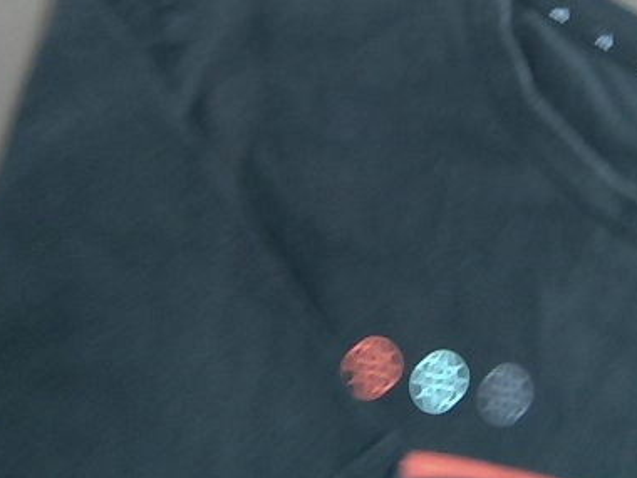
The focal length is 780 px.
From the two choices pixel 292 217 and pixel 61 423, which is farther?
pixel 292 217

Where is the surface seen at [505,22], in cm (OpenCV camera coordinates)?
(7.0, -8.1, 28.5)

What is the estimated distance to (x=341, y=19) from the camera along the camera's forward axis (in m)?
0.280

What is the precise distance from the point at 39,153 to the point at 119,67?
3.8 centimetres

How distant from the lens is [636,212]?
28.6 cm

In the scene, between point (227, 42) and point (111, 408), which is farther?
point (227, 42)

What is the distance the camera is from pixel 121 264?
0.803 feet

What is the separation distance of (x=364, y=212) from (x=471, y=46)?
7.9 cm

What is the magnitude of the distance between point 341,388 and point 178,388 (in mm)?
50

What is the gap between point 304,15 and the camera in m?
0.276

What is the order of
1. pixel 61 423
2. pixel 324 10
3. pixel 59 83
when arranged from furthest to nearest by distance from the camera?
1. pixel 324 10
2. pixel 59 83
3. pixel 61 423

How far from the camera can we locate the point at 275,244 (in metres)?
0.258

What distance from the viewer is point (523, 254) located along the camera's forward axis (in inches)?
10.80

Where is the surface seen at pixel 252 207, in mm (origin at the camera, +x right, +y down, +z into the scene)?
(-22, -11, 259)

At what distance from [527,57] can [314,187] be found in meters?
0.099

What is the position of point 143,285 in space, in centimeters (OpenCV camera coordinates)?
(-5.4, 1.4, 24.5)

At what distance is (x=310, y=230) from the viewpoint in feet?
0.857

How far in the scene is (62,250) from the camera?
0.795 ft

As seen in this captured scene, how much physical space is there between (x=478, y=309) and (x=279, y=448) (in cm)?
8.0

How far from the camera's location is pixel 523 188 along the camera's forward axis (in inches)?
11.03

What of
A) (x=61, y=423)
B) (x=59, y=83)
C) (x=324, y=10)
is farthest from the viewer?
(x=324, y=10)

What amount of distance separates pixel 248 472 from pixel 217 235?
0.073 metres
